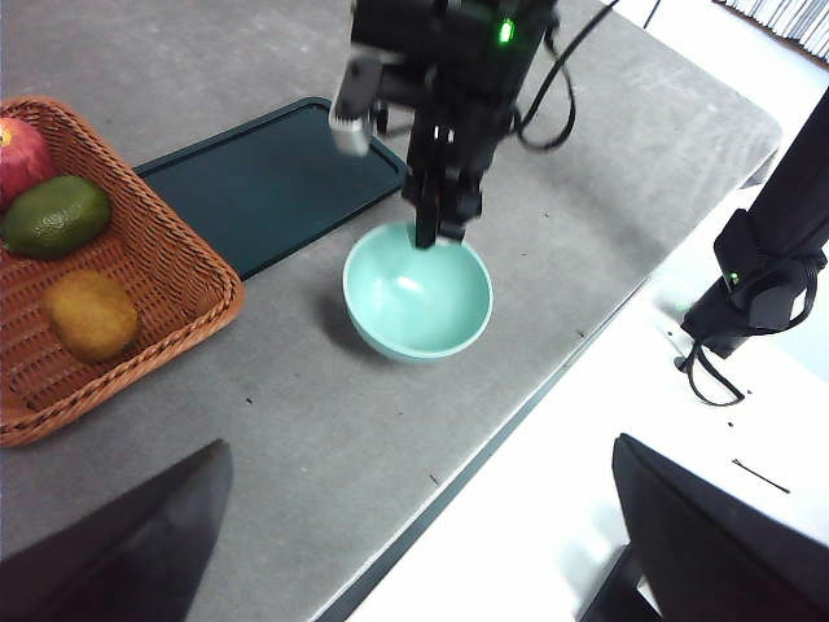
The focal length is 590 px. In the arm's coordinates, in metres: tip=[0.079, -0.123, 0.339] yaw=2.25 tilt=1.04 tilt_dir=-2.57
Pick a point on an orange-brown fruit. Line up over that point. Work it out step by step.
Orange-brown fruit: at (90, 315)
Going straight down, the gripper lands: below the image
Gap right in the image ≈ -0.195 m
Gap up in the image ≈ 0.206 m
Image right, in the arm's axes = (cos(yaw), sin(yaw)) = (cos(2.25), sin(2.25)) = (-0.628, 0.778)
Image up, in the arm's axes = (-sin(yaw), cos(yaw)) = (-0.778, -0.628)
Move = gap right * image right + gap up * image up = -0.195 * (-0.628, 0.778) + 0.206 * (-0.778, -0.628) = (-0.038, -0.281) m
Goal = tip + move = (0.079, -0.123) + (-0.038, -0.281) = (0.041, -0.404) m
Distance to move = sqrt((-0.038)^2 + (-0.281)^2) = 0.284 m
Lined up before the move (within 0.02 m)? 0.284 >= 0.02, so no
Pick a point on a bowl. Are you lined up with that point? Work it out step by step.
Bowl: at (417, 293)
Going straight down, the gripper lands: below the image
Gap right in the image ≈ 0.046 m
Gap up in the image ≈ 0.289 m
Image right, in the arm's axes = (cos(yaw), sin(yaw)) = (cos(2.25), sin(2.25)) = (-0.628, 0.778)
Image up, in the arm's axes = (-sin(yaw), cos(yaw)) = (-0.778, -0.628)
Move = gap right * image right + gap up * image up = 0.046 * (-0.628, 0.778) + 0.289 * (-0.778, -0.628) = (-0.254, -0.146) m
Goal = tip + move = (0.079, -0.123) + (-0.254, -0.146) = (-0.175, -0.269) m
Distance to move = sqrt((-0.254)^2 + (-0.146)^2) = 0.293 m
Lined up (within 0.02 m)? 0.293 >= 0.02, so no
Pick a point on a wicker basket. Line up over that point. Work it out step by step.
Wicker basket: at (194, 279)
Going straight down, the gripper lands: below the image
Gap right in the image ≈ -0.138 m
Gap up in the image ≈ 0.259 m
Image right, in the arm's axes = (cos(yaw), sin(yaw)) = (cos(2.25), sin(2.25)) = (-0.628, 0.778)
Image up, in the arm's axes = (-sin(yaw), cos(yaw)) = (-0.778, -0.628)
Move = gap right * image right + gap up * image up = -0.138 * (-0.628, 0.778) + 0.259 * (-0.778, -0.628) = (-0.115, -0.270) m
Goal = tip + move = (0.079, -0.123) + (-0.115, -0.270) = (-0.036, -0.393) m
Distance to move = sqrt((-0.115)^2 + (-0.270)^2) = 0.293 m
Lined up before the move (within 0.02 m)? 0.293 >= 0.02, so no
